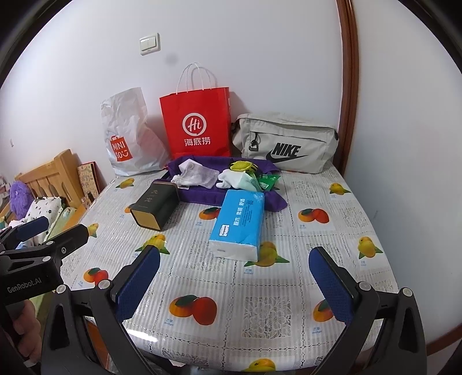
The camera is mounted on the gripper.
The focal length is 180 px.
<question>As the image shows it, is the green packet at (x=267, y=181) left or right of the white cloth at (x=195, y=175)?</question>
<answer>Right</answer>
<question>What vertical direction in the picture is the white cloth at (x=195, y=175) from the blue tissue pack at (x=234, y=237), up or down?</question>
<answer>Up</answer>
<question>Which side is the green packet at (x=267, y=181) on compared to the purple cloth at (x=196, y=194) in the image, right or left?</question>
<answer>Right</answer>
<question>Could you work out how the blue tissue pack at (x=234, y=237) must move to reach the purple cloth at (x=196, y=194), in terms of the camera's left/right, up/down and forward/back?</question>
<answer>Left 10.2 cm, up 7.8 cm and forward 15.3 cm</answer>
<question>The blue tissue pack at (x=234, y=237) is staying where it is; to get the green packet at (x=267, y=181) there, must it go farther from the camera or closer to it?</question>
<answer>Closer</answer>
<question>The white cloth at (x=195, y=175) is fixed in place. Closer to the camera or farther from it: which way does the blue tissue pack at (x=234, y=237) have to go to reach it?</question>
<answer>Farther</answer>
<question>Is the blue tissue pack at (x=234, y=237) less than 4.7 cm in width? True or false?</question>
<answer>False</answer>
